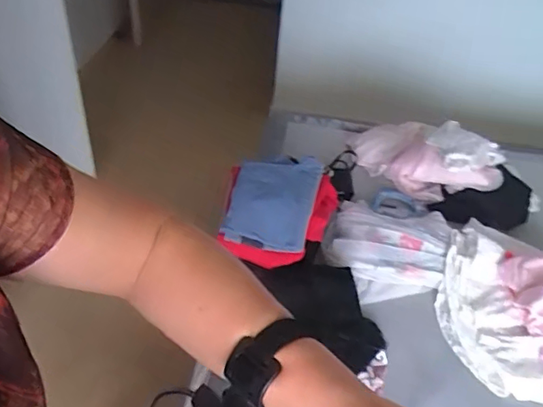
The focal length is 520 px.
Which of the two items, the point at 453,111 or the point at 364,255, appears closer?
the point at 364,255

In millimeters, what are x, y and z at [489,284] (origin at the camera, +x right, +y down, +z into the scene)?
(508, 188, 1214)

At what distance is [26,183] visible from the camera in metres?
0.31

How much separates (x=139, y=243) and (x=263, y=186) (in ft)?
2.99

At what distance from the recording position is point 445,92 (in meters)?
2.44

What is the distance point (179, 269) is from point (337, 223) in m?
0.99

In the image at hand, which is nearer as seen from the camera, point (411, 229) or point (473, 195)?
point (411, 229)

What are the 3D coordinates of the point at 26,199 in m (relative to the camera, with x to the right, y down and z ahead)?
(-0.144, -0.002, 0.305)

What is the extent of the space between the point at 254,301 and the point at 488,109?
2.39 metres

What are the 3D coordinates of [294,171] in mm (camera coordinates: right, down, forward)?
(57, -77, 1270)

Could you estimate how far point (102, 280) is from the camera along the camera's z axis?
0.39 metres

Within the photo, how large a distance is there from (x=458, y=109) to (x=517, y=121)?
0.896 ft

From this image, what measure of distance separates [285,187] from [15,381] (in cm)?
99.2

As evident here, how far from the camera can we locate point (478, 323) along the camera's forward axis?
45.45 inches

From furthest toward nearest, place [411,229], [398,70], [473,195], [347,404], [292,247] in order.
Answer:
[398,70]
[473,195]
[411,229]
[292,247]
[347,404]

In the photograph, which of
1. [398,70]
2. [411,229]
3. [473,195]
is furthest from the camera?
[398,70]

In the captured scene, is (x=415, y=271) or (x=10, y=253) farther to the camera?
(x=415, y=271)

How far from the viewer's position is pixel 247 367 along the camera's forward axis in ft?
1.11

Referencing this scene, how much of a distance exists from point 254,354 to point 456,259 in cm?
101.5

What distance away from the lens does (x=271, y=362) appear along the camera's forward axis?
33.5 centimetres

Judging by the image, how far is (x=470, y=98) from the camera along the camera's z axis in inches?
95.82

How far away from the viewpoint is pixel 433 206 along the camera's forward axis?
1.44 m

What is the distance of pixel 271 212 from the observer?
125.8cm
